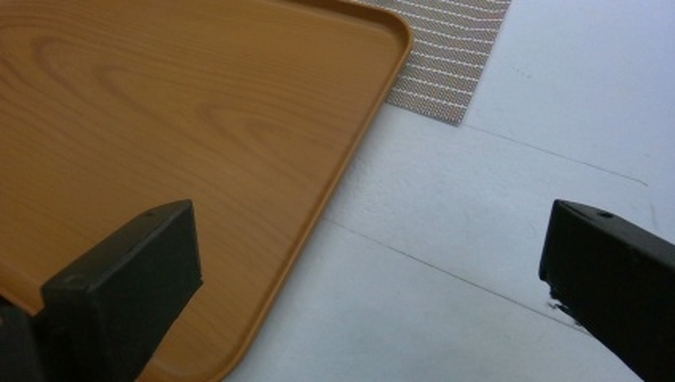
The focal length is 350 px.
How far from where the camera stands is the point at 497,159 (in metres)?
0.202

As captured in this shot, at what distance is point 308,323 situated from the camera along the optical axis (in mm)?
167

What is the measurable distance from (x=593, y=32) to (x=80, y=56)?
1.242 ft

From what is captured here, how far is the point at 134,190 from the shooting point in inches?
8.07

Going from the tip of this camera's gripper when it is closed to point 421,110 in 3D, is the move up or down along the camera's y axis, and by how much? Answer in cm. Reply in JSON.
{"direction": "up", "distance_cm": 5.7}

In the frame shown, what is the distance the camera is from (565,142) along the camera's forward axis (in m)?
0.204

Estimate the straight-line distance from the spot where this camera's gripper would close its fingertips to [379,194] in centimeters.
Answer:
8.6

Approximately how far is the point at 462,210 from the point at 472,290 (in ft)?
0.141

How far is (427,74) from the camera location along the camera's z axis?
0.767 ft

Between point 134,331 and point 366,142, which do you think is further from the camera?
point 366,142

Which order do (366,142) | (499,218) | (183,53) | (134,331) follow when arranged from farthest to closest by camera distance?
(183,53) → (366,142) → (499,218) → (134,331)

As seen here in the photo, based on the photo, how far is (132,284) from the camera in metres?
0.065

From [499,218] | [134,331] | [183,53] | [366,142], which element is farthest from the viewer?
[183,53]

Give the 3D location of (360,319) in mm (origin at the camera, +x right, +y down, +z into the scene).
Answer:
(11, 62, 167)

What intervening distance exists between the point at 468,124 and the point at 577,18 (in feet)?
0.423

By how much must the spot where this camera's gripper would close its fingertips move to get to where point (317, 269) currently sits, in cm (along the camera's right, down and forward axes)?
(-1.9, 3.4, 6.7)

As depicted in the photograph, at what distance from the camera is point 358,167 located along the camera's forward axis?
0.674 feet

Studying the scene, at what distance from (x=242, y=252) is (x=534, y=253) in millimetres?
150

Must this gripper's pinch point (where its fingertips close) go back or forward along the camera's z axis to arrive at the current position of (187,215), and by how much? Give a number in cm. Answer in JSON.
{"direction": "back", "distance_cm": 2.8}

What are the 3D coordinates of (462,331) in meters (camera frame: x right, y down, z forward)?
(0.058, 0.066, 0.160)

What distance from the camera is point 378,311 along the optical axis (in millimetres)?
168

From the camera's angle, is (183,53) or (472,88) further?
(183,53)

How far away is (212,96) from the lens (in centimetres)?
23.5

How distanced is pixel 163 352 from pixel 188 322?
17 mm

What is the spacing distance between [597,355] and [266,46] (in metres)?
0.265

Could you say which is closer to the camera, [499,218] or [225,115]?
[499,218]

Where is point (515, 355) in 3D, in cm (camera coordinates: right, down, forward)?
(8.0, 7.4, 15.4)
